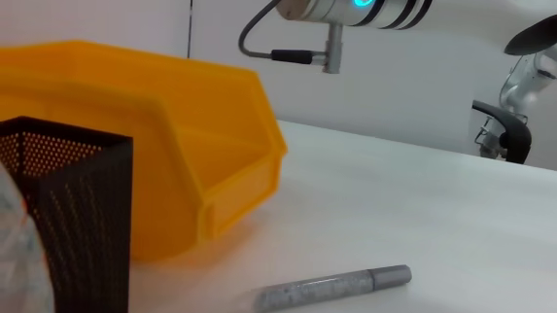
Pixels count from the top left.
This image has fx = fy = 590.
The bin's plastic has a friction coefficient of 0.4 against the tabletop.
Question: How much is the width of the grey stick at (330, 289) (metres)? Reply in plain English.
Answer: 0.015 meters wide.

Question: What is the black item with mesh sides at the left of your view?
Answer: A mesh pen holder

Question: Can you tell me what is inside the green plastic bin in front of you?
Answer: The plastic bin I see is yellow-orange, not green, and I can't see anything inside it.

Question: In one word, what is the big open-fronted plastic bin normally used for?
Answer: Storage

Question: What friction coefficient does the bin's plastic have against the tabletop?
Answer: Its friction coefficient against the tabletop is 0.4.

